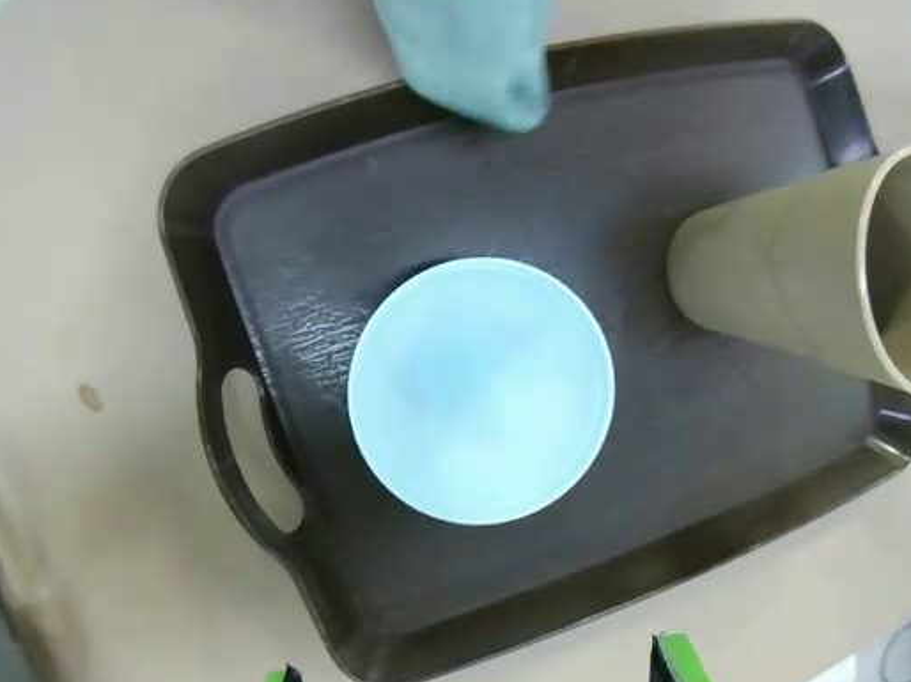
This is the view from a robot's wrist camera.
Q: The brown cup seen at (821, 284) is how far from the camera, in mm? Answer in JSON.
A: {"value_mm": 193}
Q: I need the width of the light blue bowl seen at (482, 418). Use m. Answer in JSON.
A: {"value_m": 0.120}
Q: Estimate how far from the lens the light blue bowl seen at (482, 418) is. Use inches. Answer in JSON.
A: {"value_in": 11.1}
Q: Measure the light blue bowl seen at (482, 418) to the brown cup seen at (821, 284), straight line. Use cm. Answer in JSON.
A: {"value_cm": 15.2}
